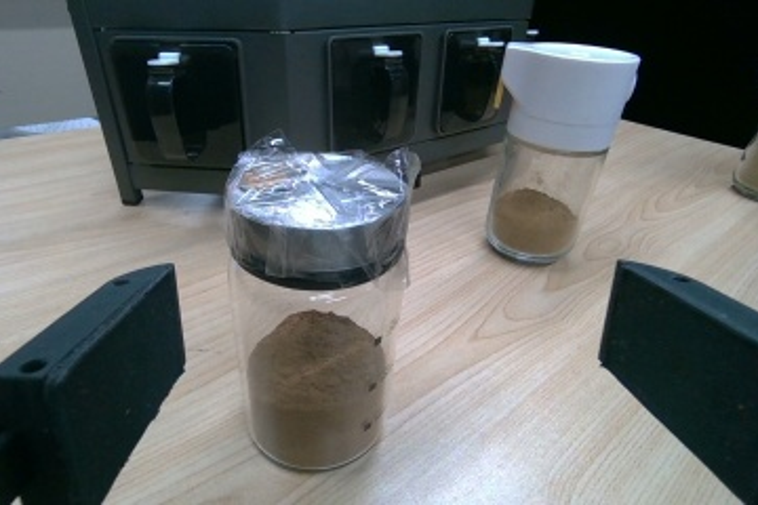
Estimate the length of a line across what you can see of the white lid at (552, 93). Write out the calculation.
True span ≈ 6.7 cm
Edges: (503, 86), (622, 105)
Span in pixels = sqrt((622 - 503)^2 + (105 - 86)^2) = 121 px
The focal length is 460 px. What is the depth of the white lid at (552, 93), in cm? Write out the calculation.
Distance from the camera = focal length * true span / span in pixels = 460 * 6.7 / 121 = 25.5 cm
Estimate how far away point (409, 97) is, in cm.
37.7
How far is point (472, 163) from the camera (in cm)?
49.8
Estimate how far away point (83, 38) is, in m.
0.322
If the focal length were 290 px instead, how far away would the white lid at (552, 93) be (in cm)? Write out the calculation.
Distance from the camera = focal length * true span / span in pixels = 290 * 6.7 / 121 = 16.1 cm
